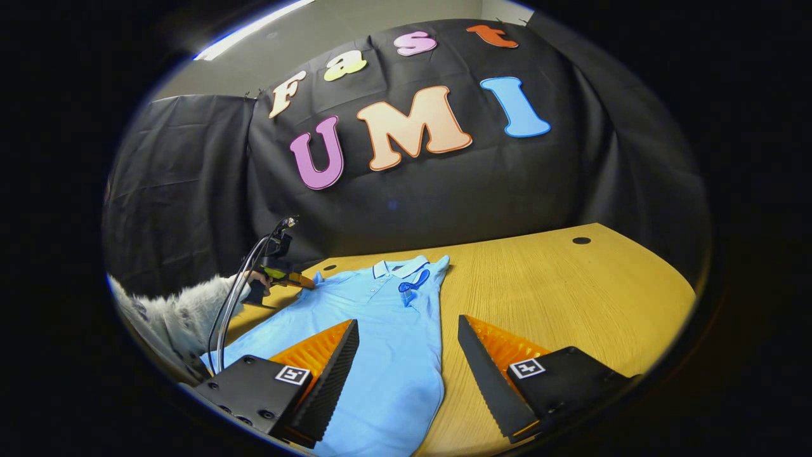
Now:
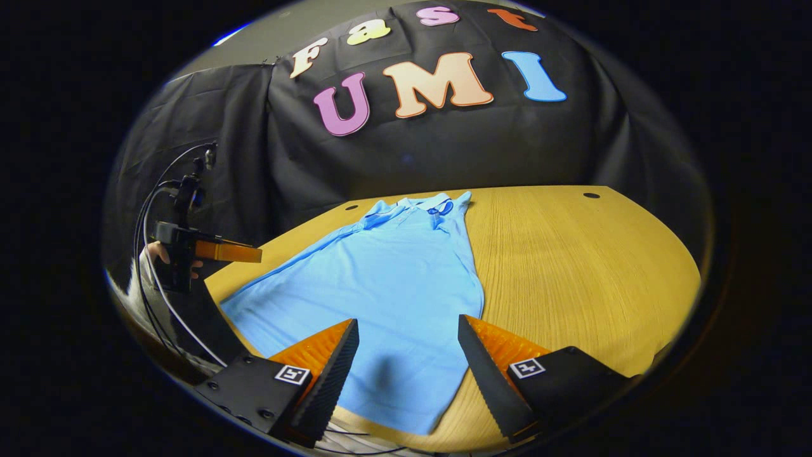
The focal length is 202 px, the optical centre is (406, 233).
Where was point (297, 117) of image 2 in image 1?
[274, 165]
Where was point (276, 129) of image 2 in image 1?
[255, 175]
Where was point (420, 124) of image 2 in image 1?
[396, 177]
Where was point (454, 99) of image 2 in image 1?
[430, 145]
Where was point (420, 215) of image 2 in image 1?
[394, 285]
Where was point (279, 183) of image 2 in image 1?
[259, 235]
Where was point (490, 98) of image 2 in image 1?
[468, 140]
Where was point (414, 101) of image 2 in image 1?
[388, 151]
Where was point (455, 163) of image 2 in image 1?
[434, 218]
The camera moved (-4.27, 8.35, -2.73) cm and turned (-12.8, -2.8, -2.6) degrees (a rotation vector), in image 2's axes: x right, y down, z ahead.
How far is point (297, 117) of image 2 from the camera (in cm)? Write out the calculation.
Same point in image 1: (274, 165)
Lens distortion: too large to triangulate
Estimated depth ≈ 73.9 cm
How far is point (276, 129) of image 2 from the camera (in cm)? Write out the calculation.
Same point in image 1: (255, 175)
Lens distortion: too large to triangulate
Estimated depth ≈ 78.8 cm
